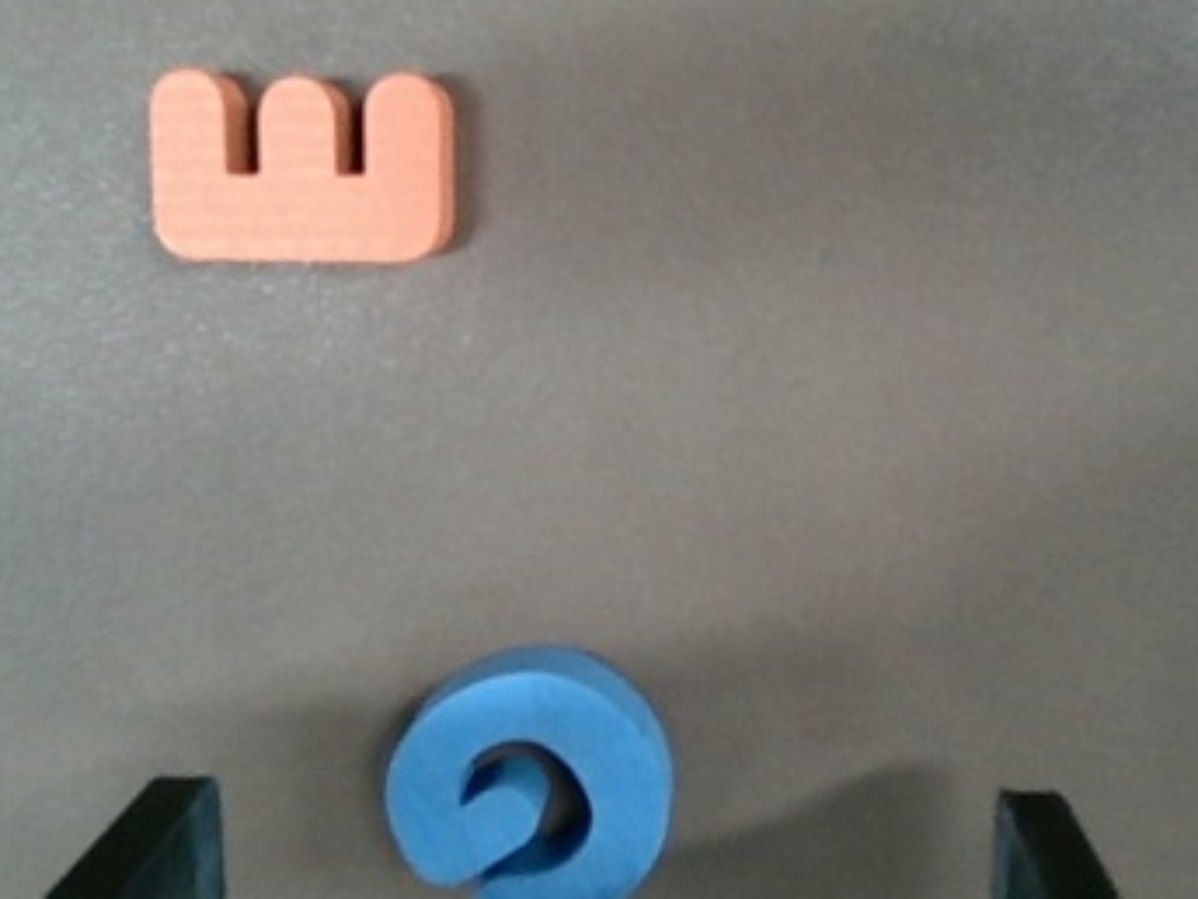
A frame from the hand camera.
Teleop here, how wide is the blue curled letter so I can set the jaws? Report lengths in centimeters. 3.2 centimetres.
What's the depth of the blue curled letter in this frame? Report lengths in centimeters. 15.8 centimetres.
